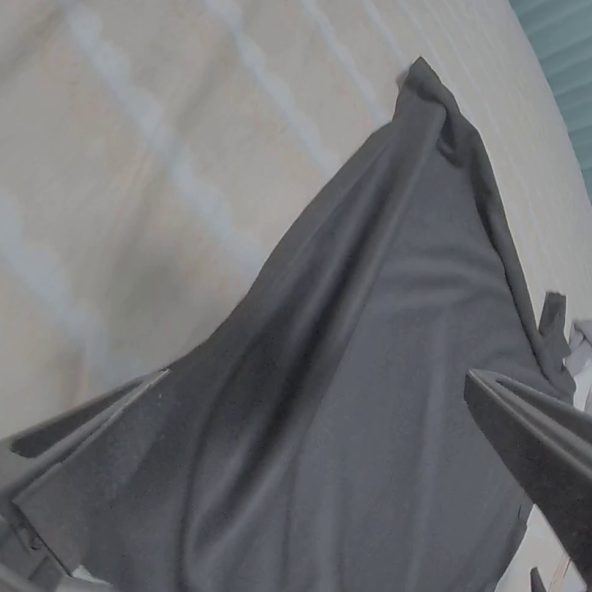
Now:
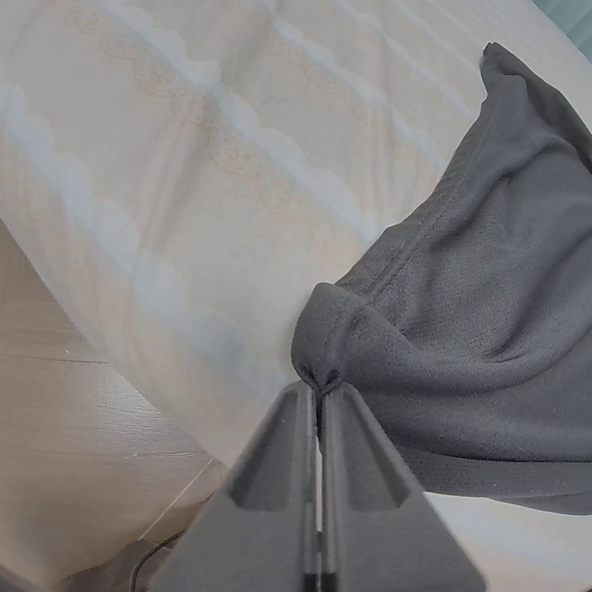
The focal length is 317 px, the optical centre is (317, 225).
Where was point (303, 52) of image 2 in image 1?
[87, 61]
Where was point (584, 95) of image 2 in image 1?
[525, 134]
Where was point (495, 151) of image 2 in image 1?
[317, 223]
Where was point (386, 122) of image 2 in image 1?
[158, 174]
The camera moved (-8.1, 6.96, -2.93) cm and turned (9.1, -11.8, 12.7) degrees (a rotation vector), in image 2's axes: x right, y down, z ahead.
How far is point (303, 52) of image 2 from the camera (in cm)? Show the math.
In image 1: (87, 61)
Lens distortion: too large to triangulate
Depth ≈ 17.2 cm
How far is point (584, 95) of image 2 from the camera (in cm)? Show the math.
In image 1: (525, 134)
Lens distortion: too large to triangulate
Depth ≈ 46.6 cm
